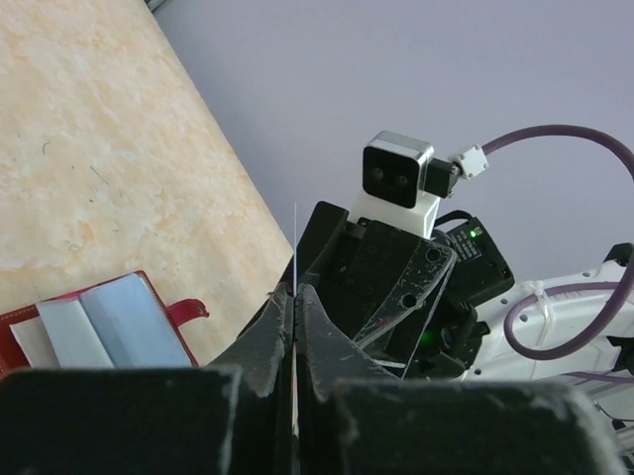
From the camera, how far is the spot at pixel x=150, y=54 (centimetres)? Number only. 66.3
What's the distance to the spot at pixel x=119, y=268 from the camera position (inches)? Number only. 14.4
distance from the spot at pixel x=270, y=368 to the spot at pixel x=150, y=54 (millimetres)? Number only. 713
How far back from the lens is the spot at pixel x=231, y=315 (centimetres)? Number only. 48.6
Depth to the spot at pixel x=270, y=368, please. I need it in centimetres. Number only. 7.7
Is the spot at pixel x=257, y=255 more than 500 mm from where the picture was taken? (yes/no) yes
